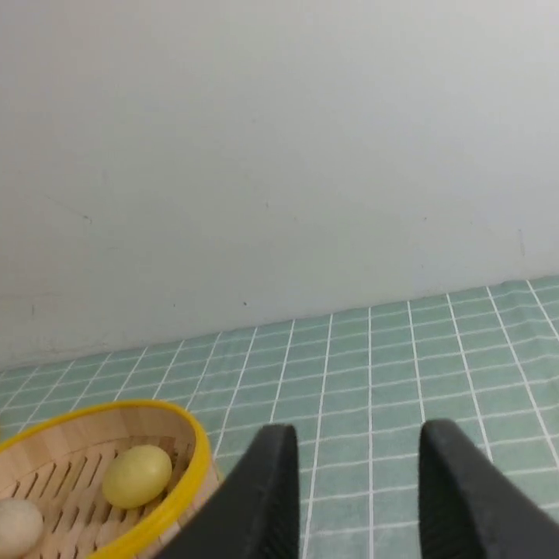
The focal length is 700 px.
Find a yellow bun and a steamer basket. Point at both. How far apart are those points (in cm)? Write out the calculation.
Yellow bun: at (138, 472), depth ≈ 55.7 cm
Steamer basket: at (42, 468), depth ≈ 64.3 cm
Difference in the image plane ≈ 11.1 cm
Depth difference = 64.3 − 55.7 = 8.6 cm
Distance = √(difference in the image plane² + depth difference²) = √(11.1² + 8.6²) = 14.0 cm
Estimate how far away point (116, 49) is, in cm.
76.2
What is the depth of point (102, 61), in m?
0.769
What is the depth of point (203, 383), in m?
0.788
